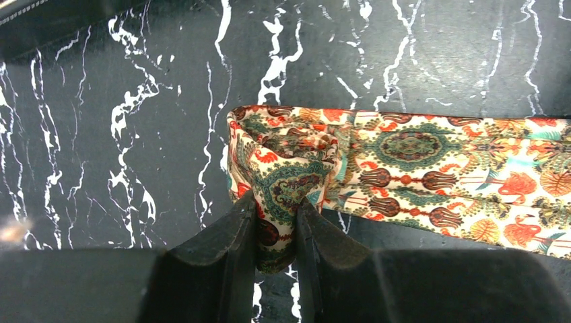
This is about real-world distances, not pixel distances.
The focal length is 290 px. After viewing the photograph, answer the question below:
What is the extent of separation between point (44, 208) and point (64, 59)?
6.02 inches

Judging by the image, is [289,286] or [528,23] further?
[289,286]

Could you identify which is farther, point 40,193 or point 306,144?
point 40,193

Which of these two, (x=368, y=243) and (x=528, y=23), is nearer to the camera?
(x=528, y=23)

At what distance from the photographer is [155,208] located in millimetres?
245

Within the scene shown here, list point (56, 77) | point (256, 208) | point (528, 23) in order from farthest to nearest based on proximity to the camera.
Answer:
point (56, 77) → point (528, 23) → point (256, 208)

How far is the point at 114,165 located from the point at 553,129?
0.302 m

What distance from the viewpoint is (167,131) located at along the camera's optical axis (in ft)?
0.748

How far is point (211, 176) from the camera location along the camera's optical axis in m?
0.222

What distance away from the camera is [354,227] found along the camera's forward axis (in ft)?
0.634

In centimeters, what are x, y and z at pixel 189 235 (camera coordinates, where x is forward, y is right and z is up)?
(23.9, -7.4, -5.8)

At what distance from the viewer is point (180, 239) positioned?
0.243m

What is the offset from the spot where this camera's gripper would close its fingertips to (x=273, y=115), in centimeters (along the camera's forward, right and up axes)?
(1.7, -0.1, 4.6)

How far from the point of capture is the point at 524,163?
150 mm

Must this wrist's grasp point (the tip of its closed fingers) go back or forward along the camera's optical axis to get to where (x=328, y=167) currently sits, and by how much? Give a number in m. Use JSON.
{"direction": "back", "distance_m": 0.025}

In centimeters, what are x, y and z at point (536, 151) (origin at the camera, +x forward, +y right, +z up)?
(14.8, 13.2, 0.6)

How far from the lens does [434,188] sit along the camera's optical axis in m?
0.165

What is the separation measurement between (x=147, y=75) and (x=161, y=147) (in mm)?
57

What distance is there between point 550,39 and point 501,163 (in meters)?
0.065

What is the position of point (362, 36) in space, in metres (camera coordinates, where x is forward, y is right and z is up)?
(0.172, 0.049, 0.076)

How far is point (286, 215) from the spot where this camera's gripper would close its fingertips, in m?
0.030

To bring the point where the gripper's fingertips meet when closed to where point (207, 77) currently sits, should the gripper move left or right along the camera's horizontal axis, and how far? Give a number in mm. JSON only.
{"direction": "left", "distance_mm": 50}

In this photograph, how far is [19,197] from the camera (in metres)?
0.303

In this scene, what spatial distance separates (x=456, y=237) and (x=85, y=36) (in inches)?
12.23

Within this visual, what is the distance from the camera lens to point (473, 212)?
162 millimetres

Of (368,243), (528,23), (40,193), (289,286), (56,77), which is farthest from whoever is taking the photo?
(40,193)

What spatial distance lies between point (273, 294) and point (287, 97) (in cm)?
14.8
